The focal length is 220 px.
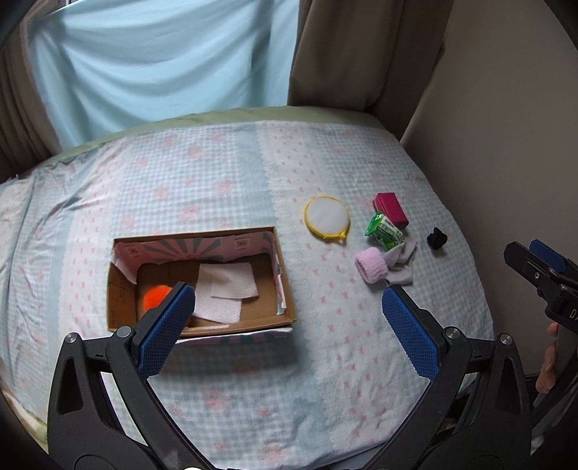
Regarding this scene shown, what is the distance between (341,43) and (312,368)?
0.944m

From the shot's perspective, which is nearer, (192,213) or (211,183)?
(192,213)

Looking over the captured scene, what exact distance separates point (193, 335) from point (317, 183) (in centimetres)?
46.7

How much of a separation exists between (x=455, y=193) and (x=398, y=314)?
2.887 ft

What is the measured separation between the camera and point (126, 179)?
0.516 metres

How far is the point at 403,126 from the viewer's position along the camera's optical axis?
34.10 inches

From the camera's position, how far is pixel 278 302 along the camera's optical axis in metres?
0.411

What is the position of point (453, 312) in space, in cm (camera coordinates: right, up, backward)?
(41.9, -20.7, -43.4)

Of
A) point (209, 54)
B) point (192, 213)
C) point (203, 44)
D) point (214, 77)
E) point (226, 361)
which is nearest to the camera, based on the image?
point (226, 361)

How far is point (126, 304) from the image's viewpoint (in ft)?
1.078

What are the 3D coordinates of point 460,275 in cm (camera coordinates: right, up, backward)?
(48.4, -12.4, -48.9)

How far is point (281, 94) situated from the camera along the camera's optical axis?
0.905 meters

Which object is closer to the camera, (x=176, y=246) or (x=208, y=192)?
(x=176, y=246)

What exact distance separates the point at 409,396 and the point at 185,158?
83.1cm

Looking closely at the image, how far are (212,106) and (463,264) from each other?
3.873ft

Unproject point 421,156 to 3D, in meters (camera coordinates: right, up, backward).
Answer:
(0.602, 0.346, -0.840)

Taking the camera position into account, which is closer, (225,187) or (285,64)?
(225,187)

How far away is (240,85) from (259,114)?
0.297 metres

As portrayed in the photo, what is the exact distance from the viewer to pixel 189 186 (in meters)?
0.530

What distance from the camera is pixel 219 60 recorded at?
0.693 meters

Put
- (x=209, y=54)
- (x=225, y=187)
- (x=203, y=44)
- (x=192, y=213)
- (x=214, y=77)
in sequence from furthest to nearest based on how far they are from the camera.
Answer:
(x=214, y=77), (x=209, y=54), (x=203, y=44), (x=225, y=187), (x=192, y=213)

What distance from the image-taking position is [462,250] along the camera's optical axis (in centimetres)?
52.2

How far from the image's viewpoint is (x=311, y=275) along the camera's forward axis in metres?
0.465
